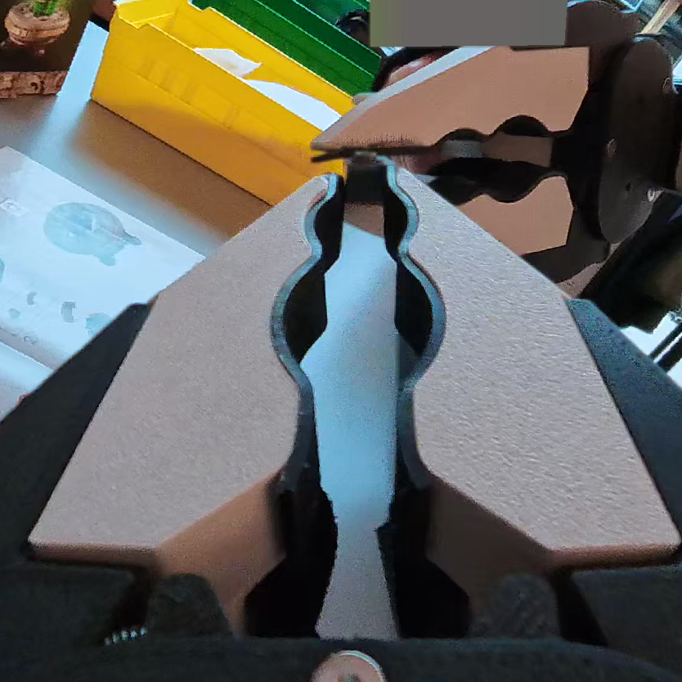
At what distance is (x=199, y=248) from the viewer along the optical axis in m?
0.549

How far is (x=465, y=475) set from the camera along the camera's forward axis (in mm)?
74

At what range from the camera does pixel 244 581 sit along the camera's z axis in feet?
0.264

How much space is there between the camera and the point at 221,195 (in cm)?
64.3

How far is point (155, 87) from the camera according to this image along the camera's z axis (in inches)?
24.44

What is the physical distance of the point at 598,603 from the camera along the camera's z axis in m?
0.063

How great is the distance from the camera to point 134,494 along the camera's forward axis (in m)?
0.074

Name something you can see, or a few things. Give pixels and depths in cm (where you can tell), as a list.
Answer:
- green tray [289, 2]
- yellow tray [195, 79]: 61.0 cm

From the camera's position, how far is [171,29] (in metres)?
0.763
